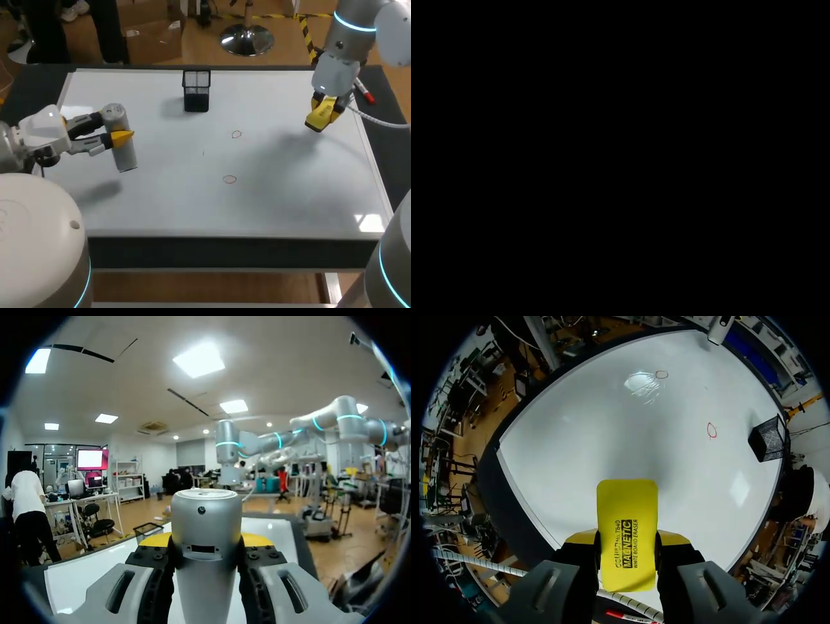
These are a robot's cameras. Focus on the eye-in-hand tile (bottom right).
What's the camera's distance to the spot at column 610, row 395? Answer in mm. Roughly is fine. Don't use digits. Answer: two hundred seventeen millimetres
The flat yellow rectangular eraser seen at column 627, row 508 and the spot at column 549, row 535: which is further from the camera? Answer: the spot at column 549, row 535
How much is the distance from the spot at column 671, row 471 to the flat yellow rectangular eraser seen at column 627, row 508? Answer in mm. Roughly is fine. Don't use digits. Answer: one hundred thirty-three millimetres
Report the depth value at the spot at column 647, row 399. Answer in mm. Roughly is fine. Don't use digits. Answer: two hundred eighteen millimetres
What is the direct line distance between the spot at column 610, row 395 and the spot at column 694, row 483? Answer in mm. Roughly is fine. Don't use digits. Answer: two hundred thirteen millimetres
